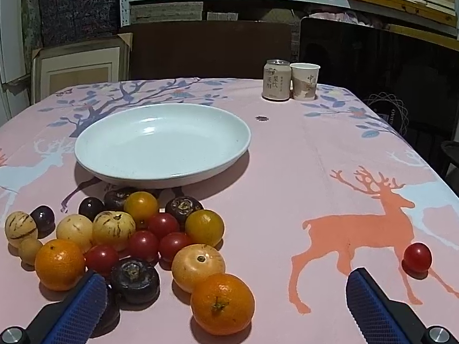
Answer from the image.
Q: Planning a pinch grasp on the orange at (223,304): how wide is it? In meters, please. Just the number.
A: 0.044
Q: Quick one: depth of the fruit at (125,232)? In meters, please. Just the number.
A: 0.262
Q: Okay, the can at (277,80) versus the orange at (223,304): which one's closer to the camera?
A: orange
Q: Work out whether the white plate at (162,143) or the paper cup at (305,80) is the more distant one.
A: paper cup
